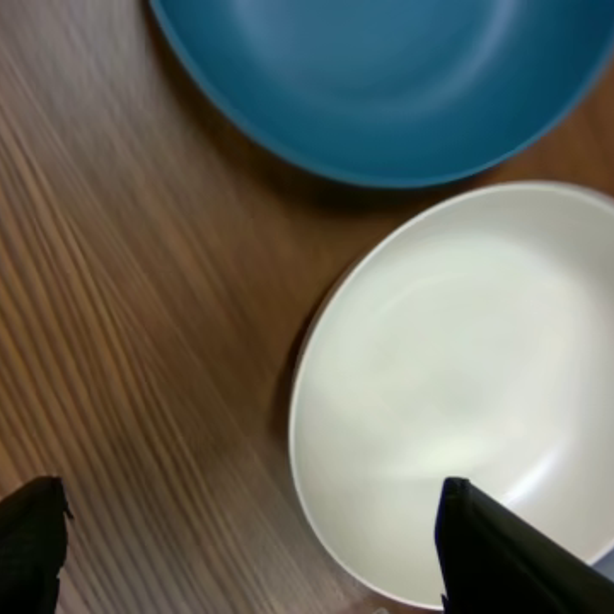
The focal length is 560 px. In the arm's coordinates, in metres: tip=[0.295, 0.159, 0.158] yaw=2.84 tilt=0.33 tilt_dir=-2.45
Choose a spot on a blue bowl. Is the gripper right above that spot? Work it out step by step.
Blue bowl: at (393, 92)
Going straight down, the gripper lands at: (186, 316)
Error right in the image ≈ 0.095 m
Error up in the image ≈ 0.104 m
Image right, in the arm's axes = (cos(yaw), sin(yaw)) = (cos(2.84), sin(2.84)) = (-0.955, 0.297)
Image up, in the arm's axes = (-sin(yaw), cos(yaw)) = (-0.297, -0.955)
Move = error right · image right + error up · image up = 0.095 · (-0.955, 0.297) + 0.104 · (-0.297, -0.955) = (-0.122, -0.071) m
Goal = tip + move = (0.295, 0.159) + (-0.122, -0.071) = (0.173, 0.088) m
Length of the move = √((-0.122)² + (-0.071)²) = 0.141 m
Lined up (within 0.02 m)? 0.141 ≥ 0.02, so no
